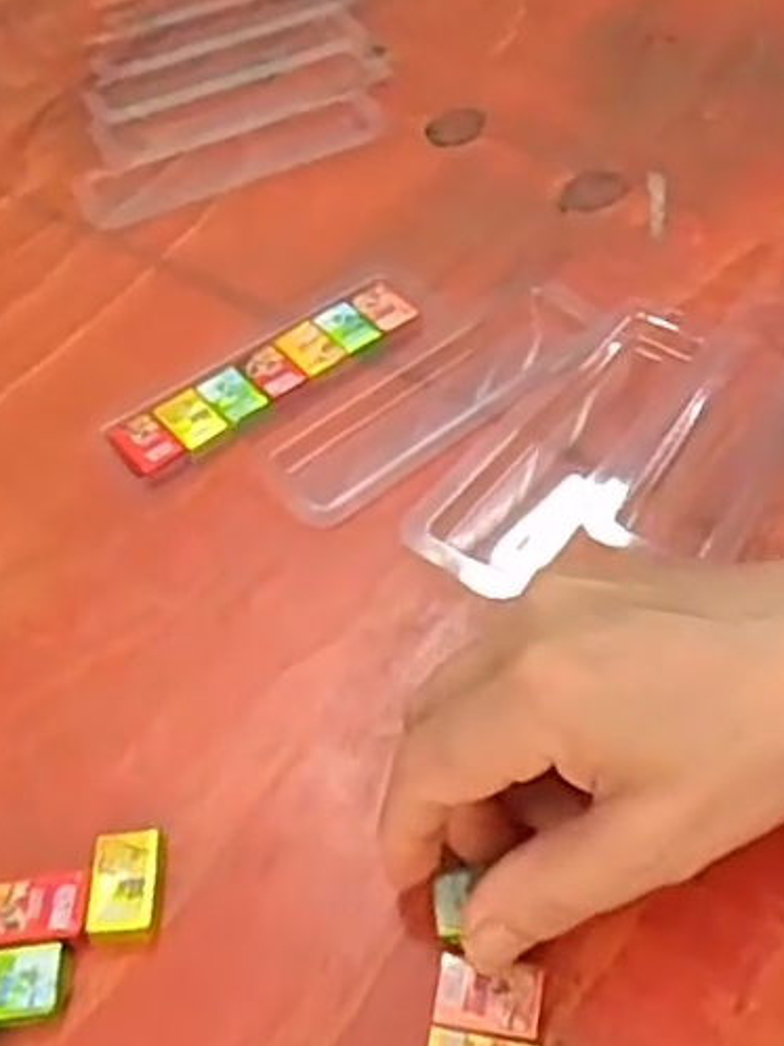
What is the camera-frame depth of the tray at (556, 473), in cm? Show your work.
Opposite edges: (702, 330), (465, 589)
Real span parallel to the image plane: about 11.9 cm
Span in the image = sqrt((702 - 465)^2 + (589 - 330)^2) = 351 px
Focal length: about 1190 px
Distance = focal length * real span / span in the image = 1190 * 11.9 / 351 = 40.3 cm
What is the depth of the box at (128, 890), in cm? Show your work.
Opposite edges: (129, 831), (117, 939)
Real span parallel to the image plane: about 2.8 cm
Span in the image = sqrt((129 - 117)^2 + (939 - 831)^2) = 109 px
Distance = focal length * real span / span in the image = 1190 * 2.8 / 109 = 30.6 cm
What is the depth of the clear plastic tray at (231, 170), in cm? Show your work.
Opposite edges: (80, 207), (382, 119)
Real span parallel to the image plane: about 13.9 cm
Span in the image = sqrt((382 - 80)^2 + (207 - 119)^2) = 315 px
Distance = focal length * real span / span in the image = 1190 * 13.9 / 315 = 52.5 cm
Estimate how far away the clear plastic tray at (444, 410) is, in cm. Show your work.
Opposite edges: (285, 497), (576, 293)
Real span parallel to the image plane: about 12.6 cm
Span in the image = sqrt((576 - 285)^2 + (497 - 293)^2) = 355 px
Distance = focal length * real span / span in the image = 1190 * 12.6 / 355 = 42.2 cm
